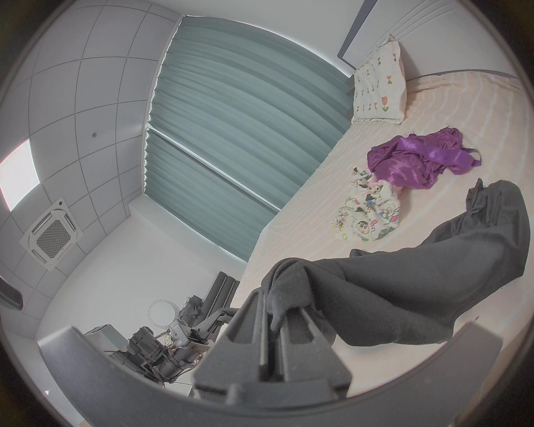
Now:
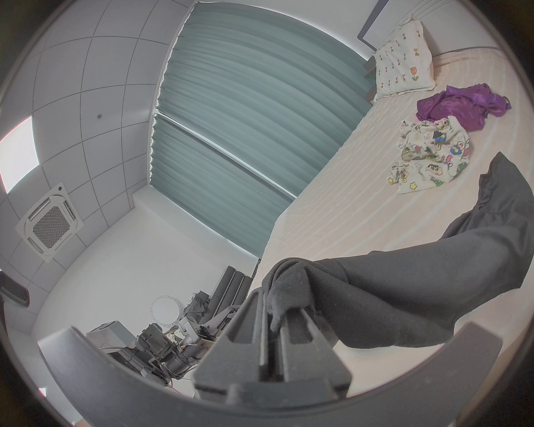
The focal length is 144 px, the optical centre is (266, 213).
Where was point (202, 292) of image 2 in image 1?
[195, 296]
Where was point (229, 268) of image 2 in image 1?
[220, 273]
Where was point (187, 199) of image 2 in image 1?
[180, 208]
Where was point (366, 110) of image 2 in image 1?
[345, 130]
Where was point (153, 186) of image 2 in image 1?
[147, 195]
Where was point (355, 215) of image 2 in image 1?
[307, 247]
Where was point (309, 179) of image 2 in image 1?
[291, 193]
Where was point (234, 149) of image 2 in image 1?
[222, 165]
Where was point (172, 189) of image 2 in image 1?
[166, 198]
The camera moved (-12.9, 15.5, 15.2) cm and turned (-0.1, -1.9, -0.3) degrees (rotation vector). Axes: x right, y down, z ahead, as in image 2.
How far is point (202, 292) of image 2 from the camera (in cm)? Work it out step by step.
In image 1: (195, 296)
Lens distortion: too large to triangulate
Estimated depth ≈ 195.2 cm
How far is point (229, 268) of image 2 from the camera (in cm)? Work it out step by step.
In image 1: (220, 273)
Lens distortion: small
With the camera's turn undone = (220, 273) rotated by (0.1, 1.9, 0.3) degrees = (225, 272)
Parallax in x = 225 - 229 = -4 px, too small to triangulate
Estimated depth ≈ 244.4 cm
